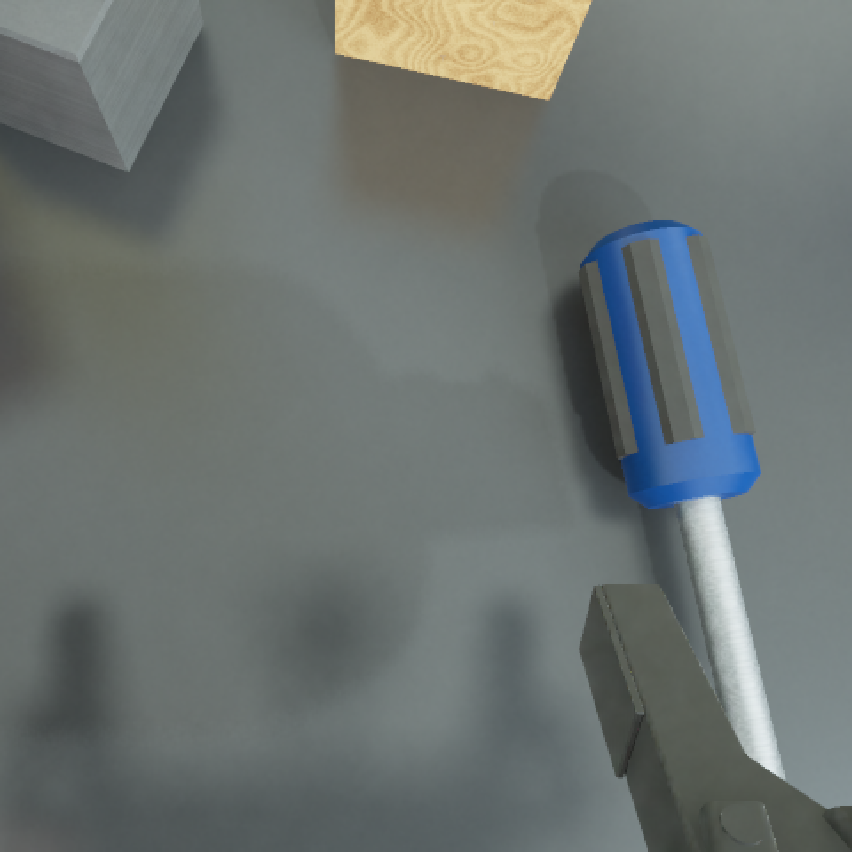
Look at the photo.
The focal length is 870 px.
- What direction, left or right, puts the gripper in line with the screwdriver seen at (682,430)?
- Right, no doubt.
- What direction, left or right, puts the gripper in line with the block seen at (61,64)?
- Left, no doubt.
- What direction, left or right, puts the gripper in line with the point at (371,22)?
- Right, no doubt.
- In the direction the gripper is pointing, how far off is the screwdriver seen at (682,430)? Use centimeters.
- Something like 3.4 cm.
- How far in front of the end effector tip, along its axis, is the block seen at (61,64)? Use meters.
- About 0.072 m.
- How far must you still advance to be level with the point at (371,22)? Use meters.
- It's 0.108 m.
